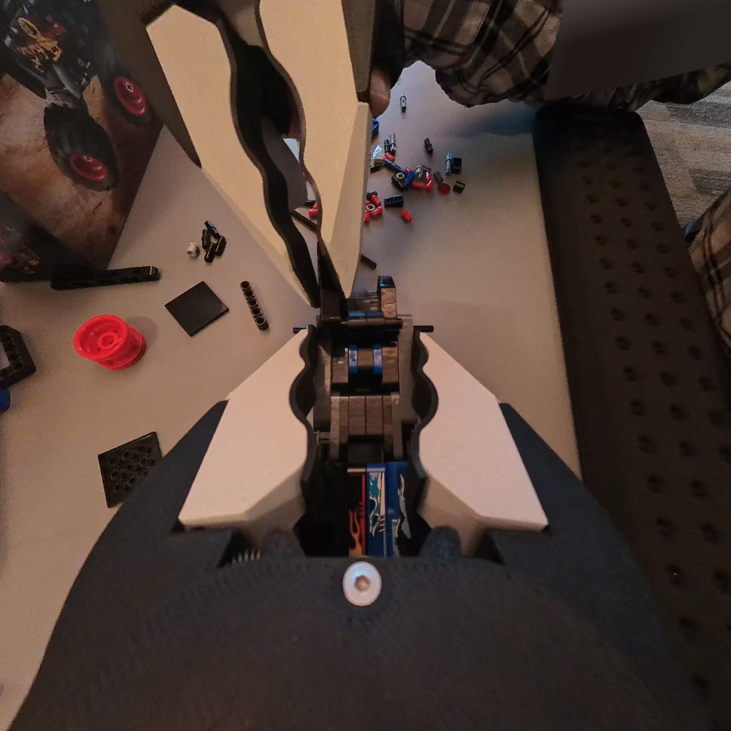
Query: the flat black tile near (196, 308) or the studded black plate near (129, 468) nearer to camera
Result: The studded black plate
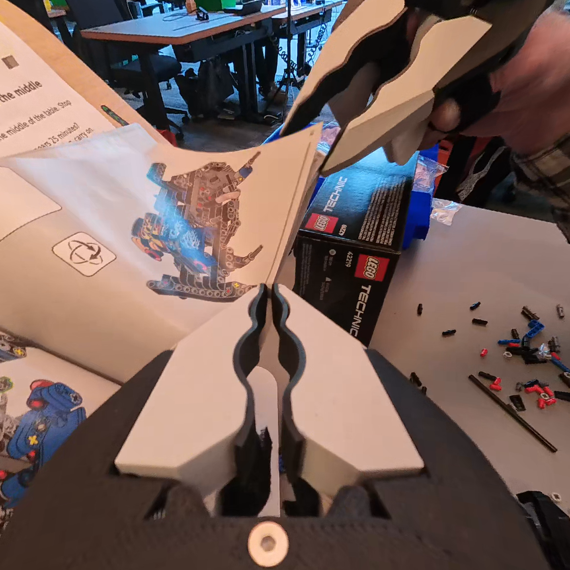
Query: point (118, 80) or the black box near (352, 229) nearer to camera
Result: The black box near (352, 229)
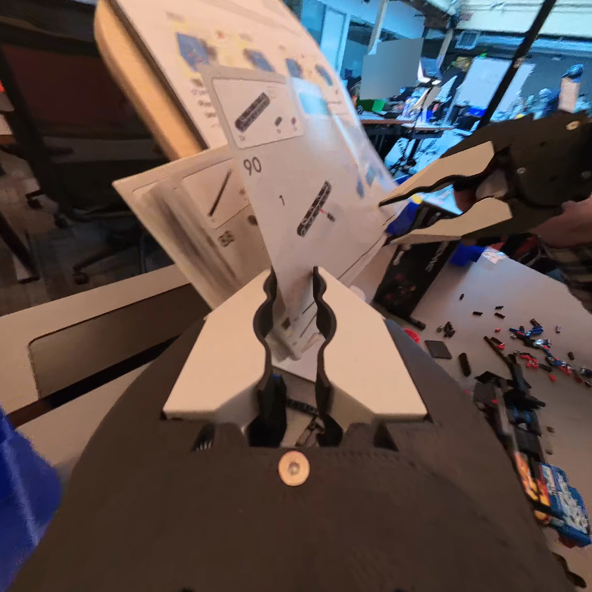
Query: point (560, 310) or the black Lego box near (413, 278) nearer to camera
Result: The black Lego box near (413, 278)
